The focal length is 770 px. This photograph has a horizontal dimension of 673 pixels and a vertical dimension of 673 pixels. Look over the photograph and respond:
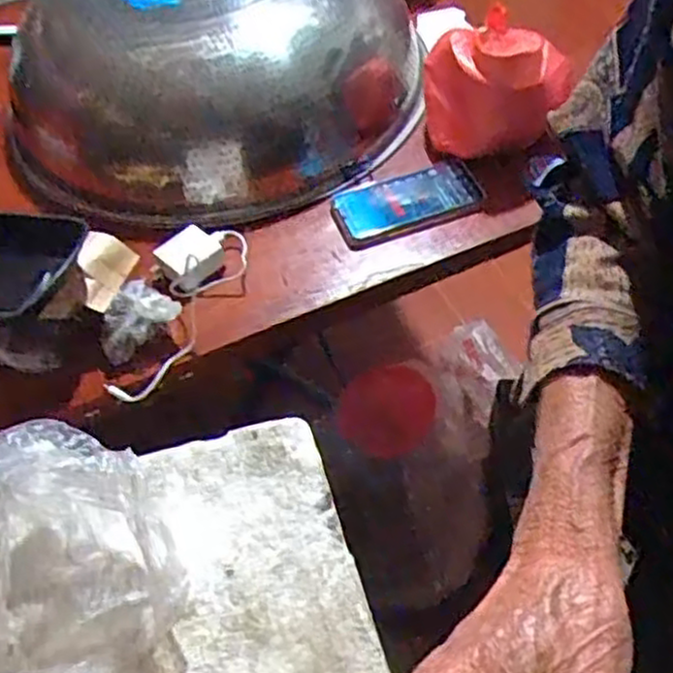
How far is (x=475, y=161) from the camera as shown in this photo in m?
0.886

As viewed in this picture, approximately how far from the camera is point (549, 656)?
0.251 m

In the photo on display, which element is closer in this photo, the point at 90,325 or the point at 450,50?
the point at 90,325

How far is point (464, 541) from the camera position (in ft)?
3.397

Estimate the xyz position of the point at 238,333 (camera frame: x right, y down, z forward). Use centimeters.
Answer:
(-10.1, -0.4, 79.8)

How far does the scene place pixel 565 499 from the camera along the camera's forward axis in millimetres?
293

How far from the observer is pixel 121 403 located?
0.778m

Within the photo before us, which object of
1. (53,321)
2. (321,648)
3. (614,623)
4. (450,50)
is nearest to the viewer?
(614,623)

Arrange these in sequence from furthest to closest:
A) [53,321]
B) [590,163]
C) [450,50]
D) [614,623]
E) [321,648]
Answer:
[450,50] > [53,321] > [321,648] > [590,163] > [614,623]

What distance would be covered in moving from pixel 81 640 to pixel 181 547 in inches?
2.67

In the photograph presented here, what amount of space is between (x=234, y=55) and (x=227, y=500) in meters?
0.582

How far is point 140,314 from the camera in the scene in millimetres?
771

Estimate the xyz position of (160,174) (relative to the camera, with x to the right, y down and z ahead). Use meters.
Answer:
(-0.201, -0.186, 0.884)

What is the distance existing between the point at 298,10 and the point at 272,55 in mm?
104

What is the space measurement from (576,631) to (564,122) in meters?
0.230

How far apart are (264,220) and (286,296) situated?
118mm

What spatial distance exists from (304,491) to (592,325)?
0.207 metres

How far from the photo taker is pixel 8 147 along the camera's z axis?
0.946 metres

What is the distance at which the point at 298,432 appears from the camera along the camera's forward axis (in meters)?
0.490

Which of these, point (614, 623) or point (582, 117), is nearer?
point (614, 623)

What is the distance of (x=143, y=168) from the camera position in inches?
35.35

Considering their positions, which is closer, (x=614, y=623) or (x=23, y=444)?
(x=614, y=623)

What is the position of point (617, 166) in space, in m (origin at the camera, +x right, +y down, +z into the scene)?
(0.126, -0.077, 0.341)
